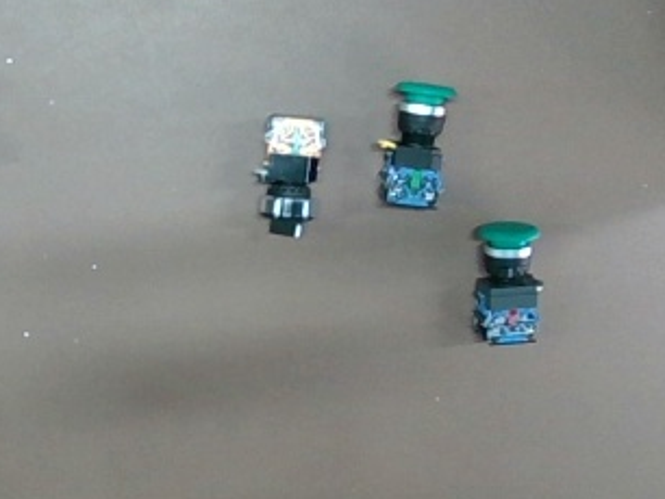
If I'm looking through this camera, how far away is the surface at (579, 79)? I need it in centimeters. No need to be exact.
about 58 cm
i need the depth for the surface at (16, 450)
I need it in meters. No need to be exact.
about 0.56 m
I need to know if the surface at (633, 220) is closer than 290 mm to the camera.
no
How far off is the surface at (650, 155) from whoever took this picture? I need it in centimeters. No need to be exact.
about 60 cm
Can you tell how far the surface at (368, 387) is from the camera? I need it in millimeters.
about 595 mm
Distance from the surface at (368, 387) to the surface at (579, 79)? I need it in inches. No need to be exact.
about 10 in
